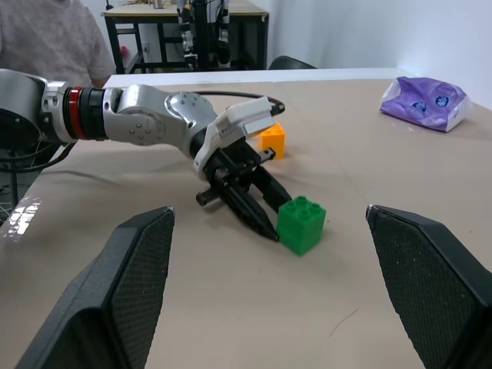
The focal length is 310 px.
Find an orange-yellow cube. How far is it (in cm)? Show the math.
Pixel: (270, 138)
Opposite edges: (258, 141), (284, 141)
Apparent size = 284 - 258 = 26 px
True size ≈ 3.4 cm
Depth = focal length · true size / apparent size = 310 · 3.4 / 26 = 40.5 cm
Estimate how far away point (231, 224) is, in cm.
30.8
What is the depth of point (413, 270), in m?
0.077
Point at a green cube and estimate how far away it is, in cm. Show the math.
Pixel: (301, 217)
Opposite edges: (284, 245), (315, 204)
Apparent size = √((315 - 284)² + (245 - 204)²) = 51 px
True size ≈ 4.7 cm
Depth = focal length · true size / apparent size = 310 · 4.7 / 51 = 28.6 cm
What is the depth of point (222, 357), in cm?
19.8
